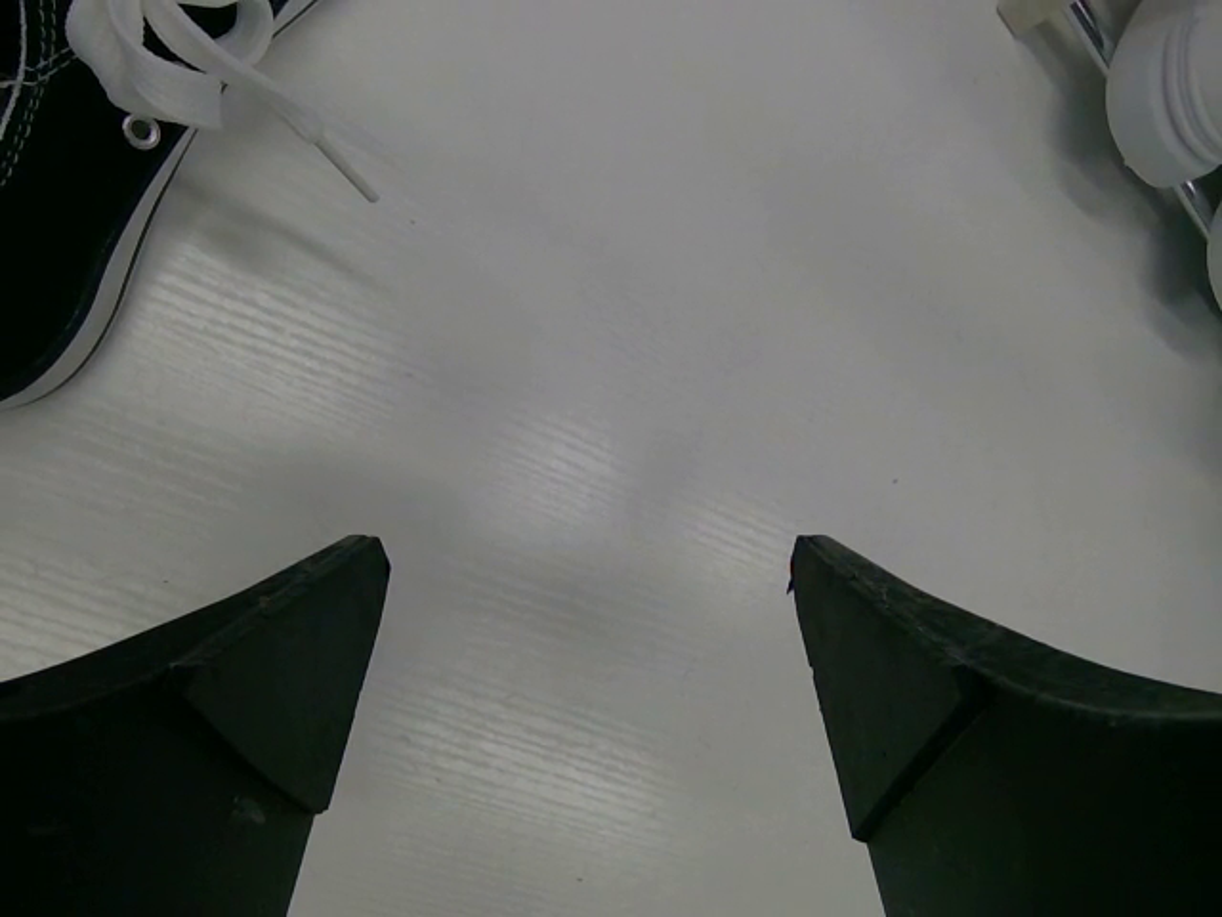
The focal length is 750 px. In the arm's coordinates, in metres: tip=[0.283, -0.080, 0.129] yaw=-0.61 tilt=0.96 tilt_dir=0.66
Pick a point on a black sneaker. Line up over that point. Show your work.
Black sneaker: pixel (96, 134)
Going straight down, the gripper lands at: (462, 519)
Error right in the picture ~ -0.098 m
Error up in the picture ~ 0.096 m
Picture right, in the arm's axes = (cos(yaw), sin(yaw)) = (cos(-0.61), sin(-0.61)) = (0.820, -0.573)
Picture up, in the arm's axes = (-sin(yaw), cos(yaw)) = (0.573, 0.820)
Move = error right * picture right + error up * picture up = -0.098 * (0.820, -0.573) + 0.096 * (0.573, 0.820) = (-0.025, 0.135) m
Target = tip + move = (0.283, -0.080) + (-0.025, 0.135) = (0.258, 0.055) m
Distance to move = sqrt((-0.025)**2 + 0.135**2) = 0.137 m
Lined up already (within 0.02 m)? 0.137 >= 0.02, so no
